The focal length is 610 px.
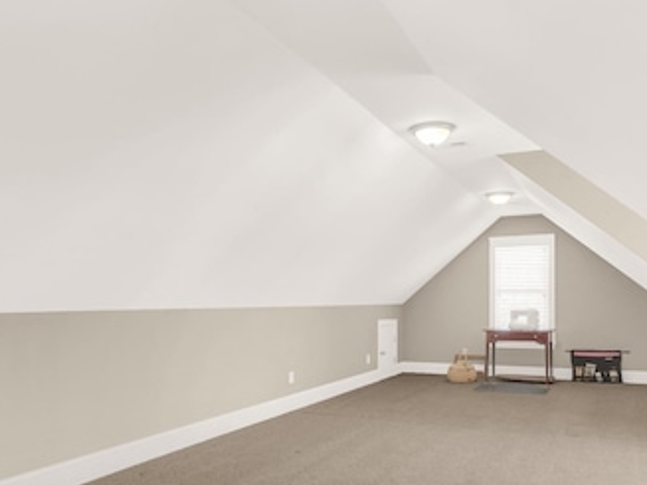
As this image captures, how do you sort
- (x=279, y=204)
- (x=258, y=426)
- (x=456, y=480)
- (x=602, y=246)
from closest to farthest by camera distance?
(x=456, y=480) < (x=279, y=204) < (x=258, y=426) < (x=602, y=246)

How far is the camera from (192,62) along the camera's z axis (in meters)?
2.92

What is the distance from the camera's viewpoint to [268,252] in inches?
195

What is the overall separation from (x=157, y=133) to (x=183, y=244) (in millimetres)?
1092

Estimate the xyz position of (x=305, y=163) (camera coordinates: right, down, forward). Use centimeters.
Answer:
(-12, -54, 433)

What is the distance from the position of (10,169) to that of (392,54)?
190cm

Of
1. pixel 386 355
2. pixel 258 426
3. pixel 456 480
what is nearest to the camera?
pixel 456 480

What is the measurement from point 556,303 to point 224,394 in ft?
17.1

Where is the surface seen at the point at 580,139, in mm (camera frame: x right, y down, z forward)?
(1110, -437, 2620)

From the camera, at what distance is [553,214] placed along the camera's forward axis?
23.8 ft

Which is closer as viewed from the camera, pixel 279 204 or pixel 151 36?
pixel 151 36

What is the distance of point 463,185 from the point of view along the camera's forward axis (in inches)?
259

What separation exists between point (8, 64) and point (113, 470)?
8.87ft

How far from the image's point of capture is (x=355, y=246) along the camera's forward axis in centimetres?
607

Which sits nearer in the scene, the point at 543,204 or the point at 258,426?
the point at 258,426

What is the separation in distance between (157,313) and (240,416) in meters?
1.37

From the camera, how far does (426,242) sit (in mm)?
7458

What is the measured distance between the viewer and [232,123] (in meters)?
3.47

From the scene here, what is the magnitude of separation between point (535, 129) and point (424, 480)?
2.20 metres

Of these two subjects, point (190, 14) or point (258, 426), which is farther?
point (258, 426)

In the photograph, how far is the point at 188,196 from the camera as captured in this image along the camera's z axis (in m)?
3.73

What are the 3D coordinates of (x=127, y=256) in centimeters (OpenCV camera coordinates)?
(-118, 9, 377)

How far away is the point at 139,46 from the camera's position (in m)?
2.66
